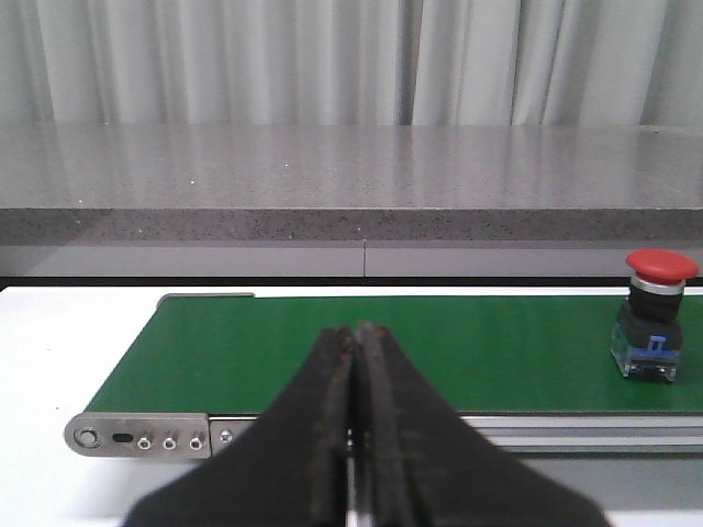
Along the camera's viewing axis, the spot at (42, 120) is 104.4 cm out.
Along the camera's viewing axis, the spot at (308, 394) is 8.8 cm out.
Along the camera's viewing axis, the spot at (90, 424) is 30.3 cm out.
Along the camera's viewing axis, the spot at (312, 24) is 109.9 cm out.
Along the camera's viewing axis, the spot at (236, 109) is 115.8 cm out.
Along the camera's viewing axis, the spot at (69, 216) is 59.2 cm out.
